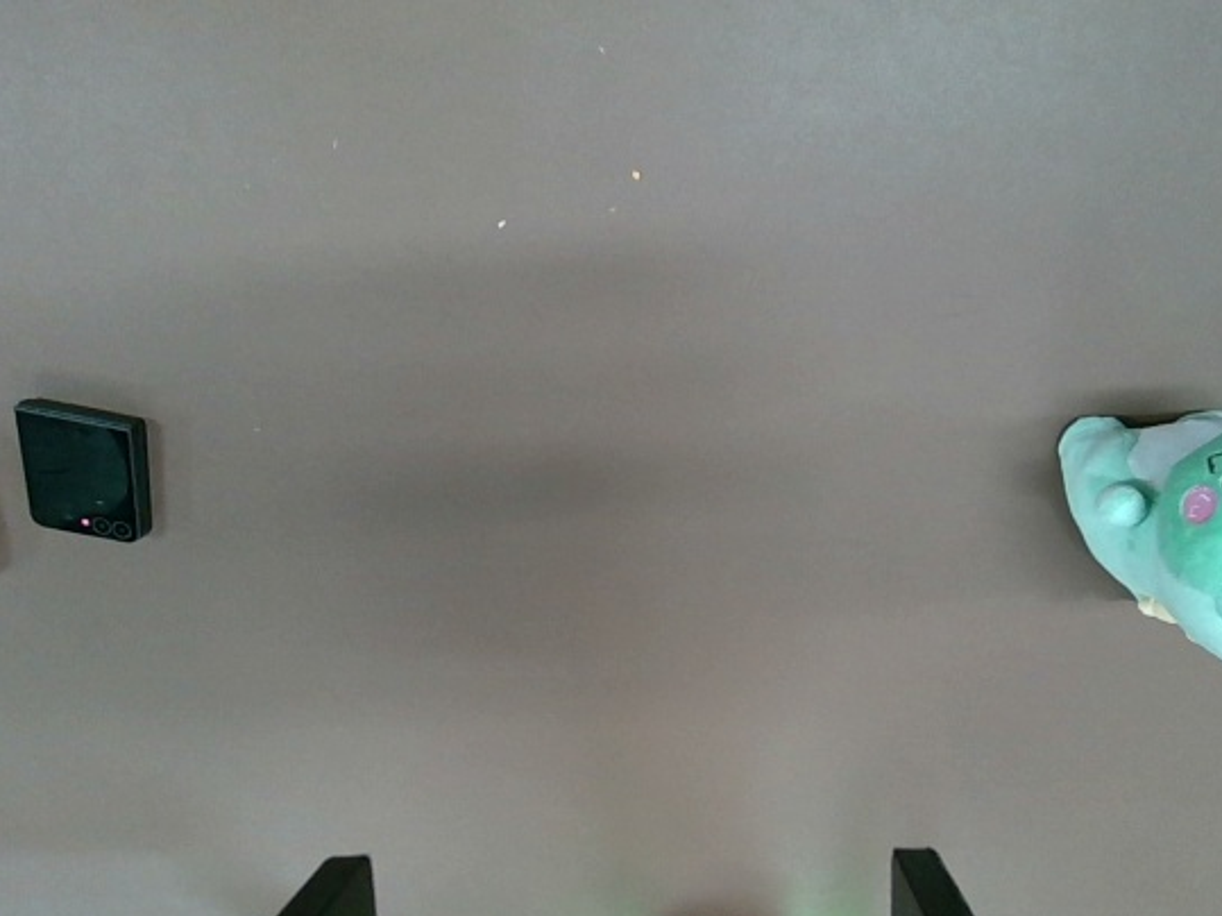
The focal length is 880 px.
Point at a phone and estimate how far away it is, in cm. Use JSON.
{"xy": [87, 470], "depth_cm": 54.7}
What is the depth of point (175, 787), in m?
0.675
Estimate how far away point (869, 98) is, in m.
0.457
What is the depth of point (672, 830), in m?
0.669
